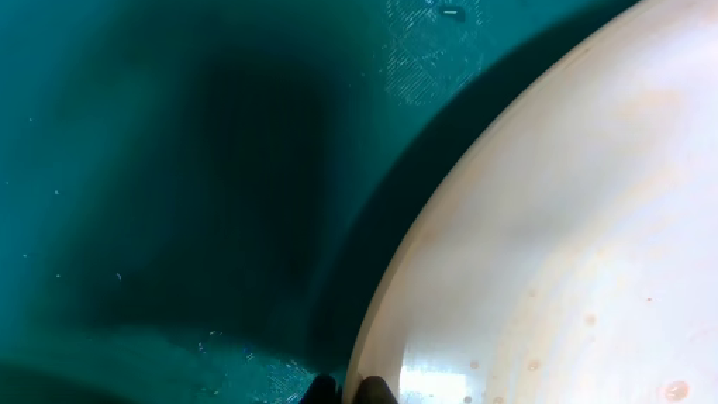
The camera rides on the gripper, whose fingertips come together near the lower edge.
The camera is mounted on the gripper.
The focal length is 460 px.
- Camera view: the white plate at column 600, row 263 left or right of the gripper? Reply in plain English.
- My answer: right.
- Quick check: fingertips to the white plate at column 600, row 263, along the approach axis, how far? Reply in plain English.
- About 1.5 cm along the axis.
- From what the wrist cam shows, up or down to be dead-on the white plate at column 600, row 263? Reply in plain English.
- I'd say up.
